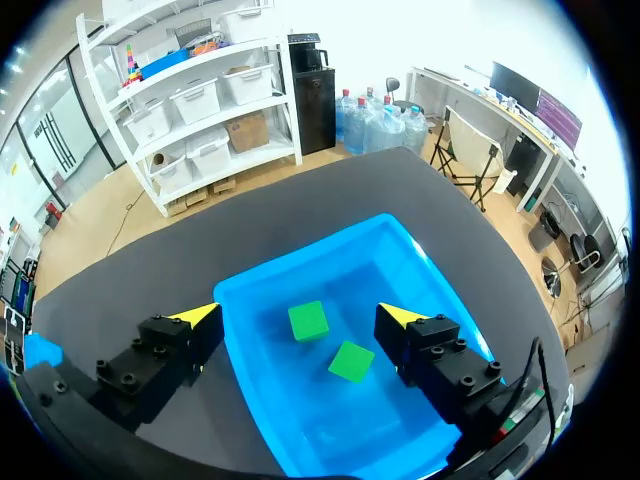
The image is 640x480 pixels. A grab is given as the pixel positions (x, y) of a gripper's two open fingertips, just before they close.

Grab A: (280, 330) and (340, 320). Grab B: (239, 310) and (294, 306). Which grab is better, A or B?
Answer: A

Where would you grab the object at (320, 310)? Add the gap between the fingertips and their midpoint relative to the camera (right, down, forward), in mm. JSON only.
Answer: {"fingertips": [[283, 331], [336, 317]], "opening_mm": 52, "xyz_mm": [3, 87, 187]}

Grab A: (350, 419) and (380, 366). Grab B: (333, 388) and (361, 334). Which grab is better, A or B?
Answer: B

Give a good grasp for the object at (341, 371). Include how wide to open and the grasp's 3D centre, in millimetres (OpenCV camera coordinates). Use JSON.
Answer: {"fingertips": [[324, 350], [374, 372]], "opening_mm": 52, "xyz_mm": [38, 116, 162]}

